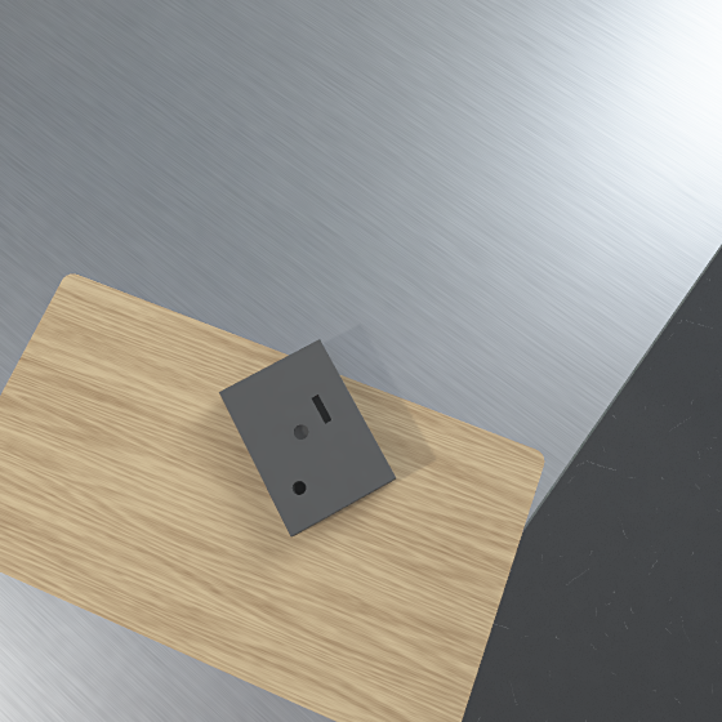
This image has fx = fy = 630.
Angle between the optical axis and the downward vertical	14°
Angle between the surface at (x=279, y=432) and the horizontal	0°
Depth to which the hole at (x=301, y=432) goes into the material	0.3 centimetres
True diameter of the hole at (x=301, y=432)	1.0 centimetres
